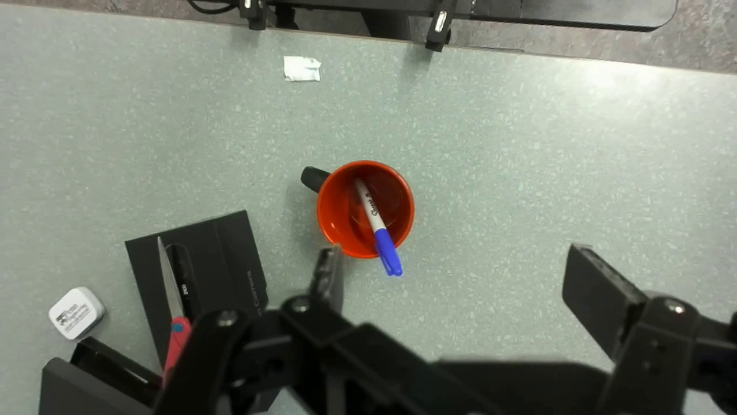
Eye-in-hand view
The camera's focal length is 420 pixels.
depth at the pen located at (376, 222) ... 0.389 metres.
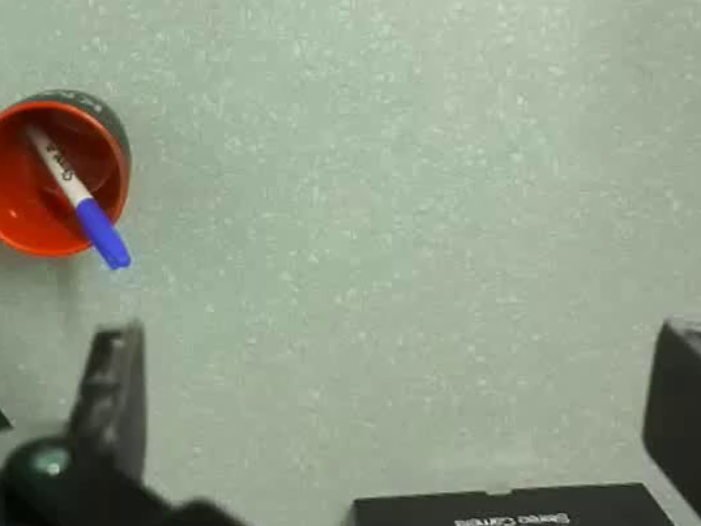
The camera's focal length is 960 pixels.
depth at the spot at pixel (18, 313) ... 0.621 metres.
